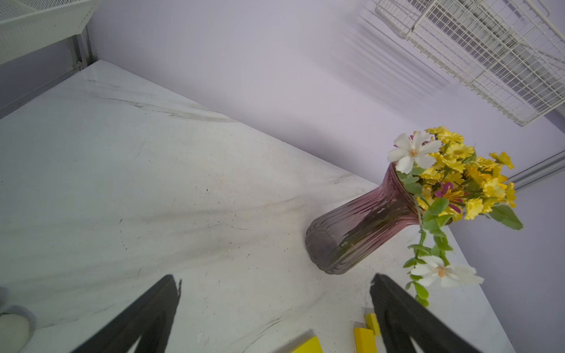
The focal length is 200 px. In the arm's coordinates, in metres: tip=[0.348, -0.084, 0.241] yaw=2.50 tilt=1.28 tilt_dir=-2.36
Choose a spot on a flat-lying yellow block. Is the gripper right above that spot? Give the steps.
Flat-lying yellow block: at (369, 318)
Going straight down, the gripper lands at: (196, 343)
Gap right in the picture ≈ 0.293 m
Gap up in the picture ≈ 0.044 m
Picture right, in the arm's axes = (cos(yaw), sin(yaw)) = (cos(2.50), sin(2.50)) = (-0.801, 0.598)
Picture up, in the arm's axes = (-sin(yaw), cos(yaw)) = (-0.598, -0.801)
Move = gap right × picture right + gap up × picture up = 0.293 × (-0.801, 0.598) + 0.044 × (-0.598, -0.801) = (-0.261, 0.140) m
Target = tip + move = (0.348, -0.084) + (-0.261, 0.140) = (0.087, 0.056) m
Length of the move = √((-0.261)² + 0.140²) = 0.296 m
Lined up (within 0.02 m)? 0.296 ≥ 0.02, so no
